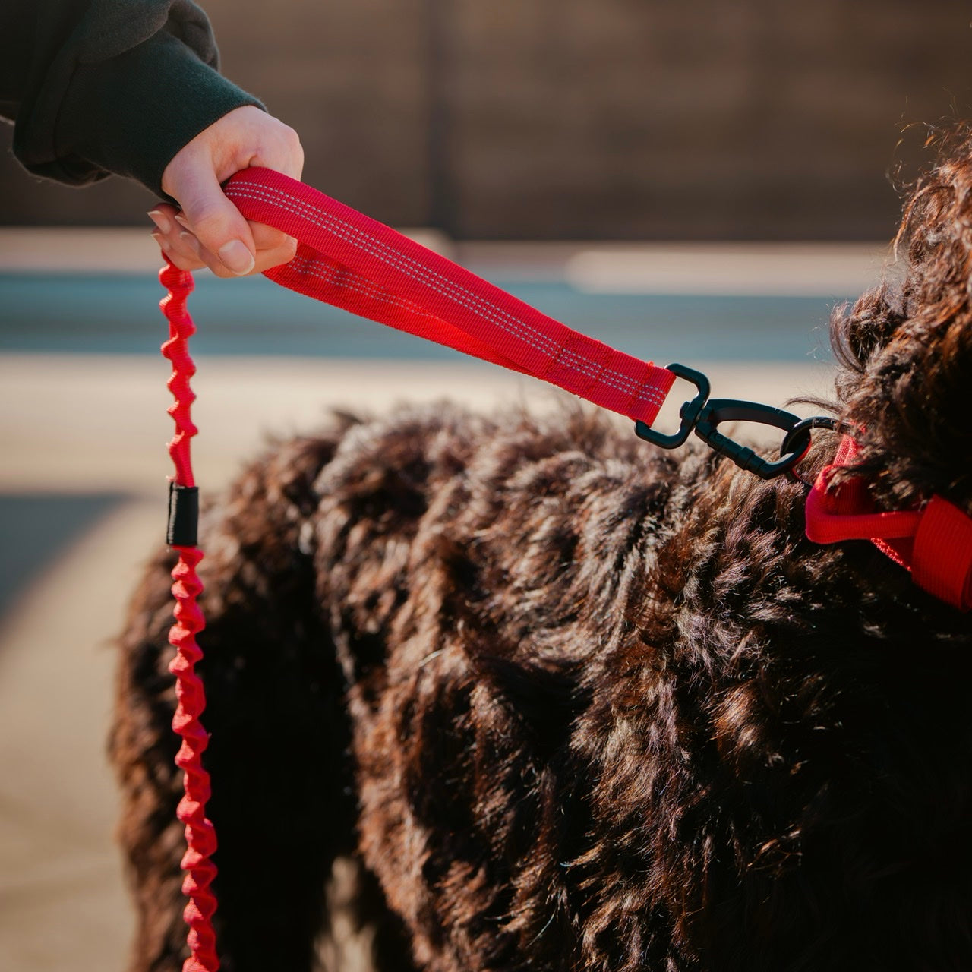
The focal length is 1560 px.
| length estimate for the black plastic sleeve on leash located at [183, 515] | 33mm |
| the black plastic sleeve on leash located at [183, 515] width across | 16mm |
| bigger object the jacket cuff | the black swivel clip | The jacket cuff |
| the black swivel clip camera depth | 798mm |
